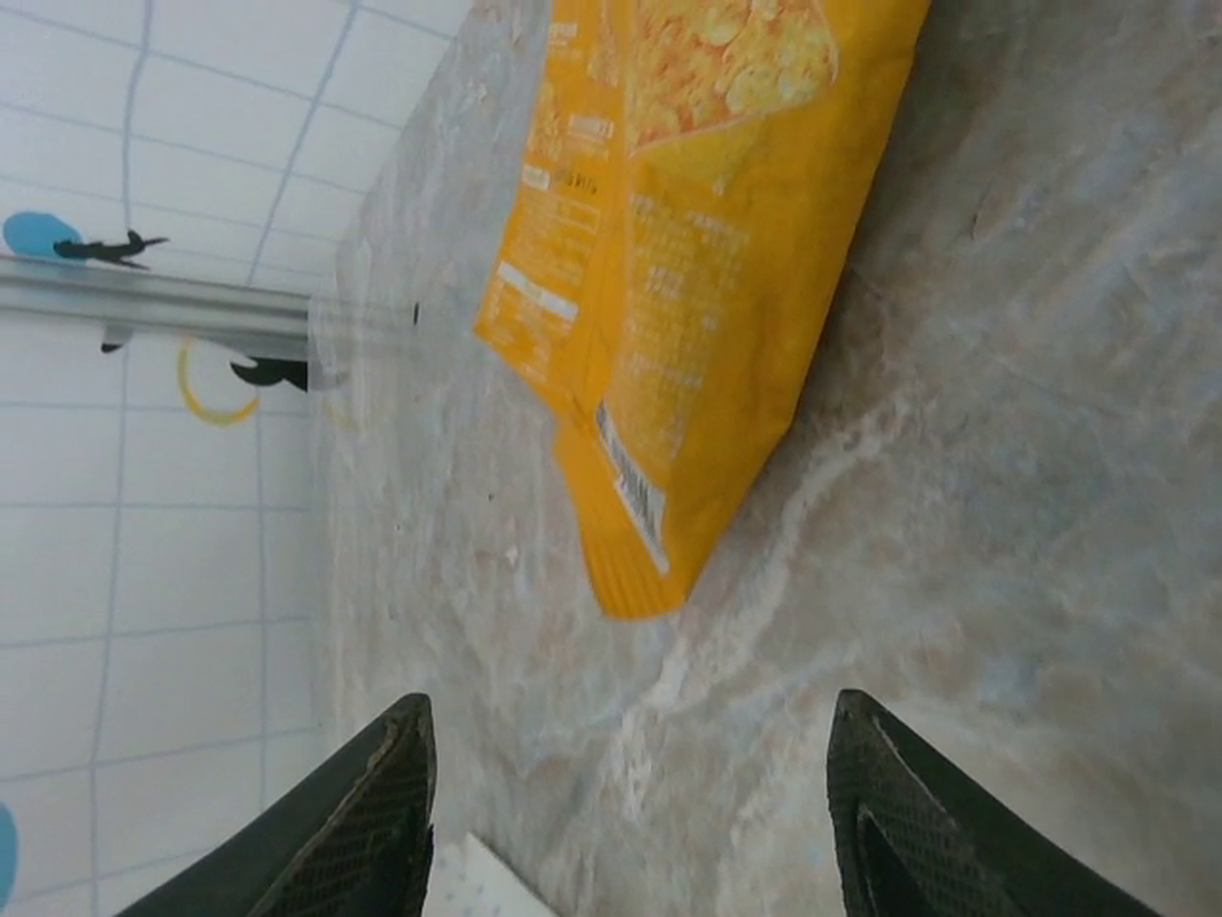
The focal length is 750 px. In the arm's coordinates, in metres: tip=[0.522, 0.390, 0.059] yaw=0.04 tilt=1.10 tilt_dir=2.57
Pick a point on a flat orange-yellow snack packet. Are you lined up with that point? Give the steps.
Flat orange-yellow snack packet: pixel (669, 249)
Going straight down, the gripper lands at: (878, 688)
Offset right in the picture ≈ -0.014 m
Offset up in the picture ≈ 0.071 m
Picture right, in the arm's axes = (cos(yaw), sin(yaw)) = (cos(0.04), sin(0.04)) = (0.999, 0.040)
Picture up, in the arm's axes = (-sin(yaw), cos(yaw)) = (-0.040, 0.999)
Move = offset right × picture right + offset up × picture up = -0.014 × (0.999, 0.040) + 0.071 × (-0.040, 0.999) = (-0.017, 0.070) m
New position = tip + move = (0.522, 0.390) + (-0.017, 0.070) = (0.505, 0.460) m
Distance to move = √((-0.017)² + 0.070²) = 0.072 m
Lined up (within 0.02 m)? 0.072 ≥ 0.02, so no
